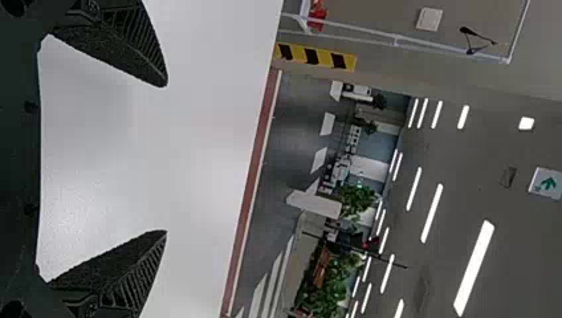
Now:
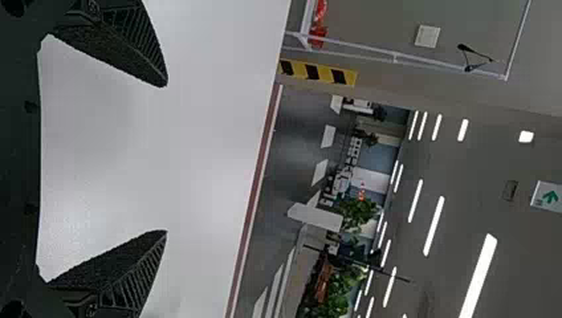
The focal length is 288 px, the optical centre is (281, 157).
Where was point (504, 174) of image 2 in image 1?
[503, 161]
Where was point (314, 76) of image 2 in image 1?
[314, 60]
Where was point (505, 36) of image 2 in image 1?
[509, 18]
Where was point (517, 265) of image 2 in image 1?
[513, 250]
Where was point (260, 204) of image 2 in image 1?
[259, 191]
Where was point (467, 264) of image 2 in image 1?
[464, 250]
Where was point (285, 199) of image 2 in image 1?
[285, 186]
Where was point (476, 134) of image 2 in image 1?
[476, 121]
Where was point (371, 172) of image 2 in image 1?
[371, 161]
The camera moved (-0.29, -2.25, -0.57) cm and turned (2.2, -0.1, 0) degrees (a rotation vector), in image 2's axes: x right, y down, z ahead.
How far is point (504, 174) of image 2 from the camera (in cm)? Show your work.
Same point in image 1: (503, 161)
Lens distortion: small
Corrected for the turn = (503, 161) rotated by (-2.2, 0.1, 0) degrees = (504, 172)
Shift in y = 172 − 174 = -2 px, too small to triangulate
Estimated depth ≈ 356.0 cm
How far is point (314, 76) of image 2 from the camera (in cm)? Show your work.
Same point in image 1: (314, 60)
Lens distortion: small
Corrected for the turn = (314, 60) rotated by (-2.2, 0.1, 0) degrees = (314, 72)
Shift in y = 72 − 76 = -4 px, too small to triangulate
Estimated depth ≈ 198.6 cm
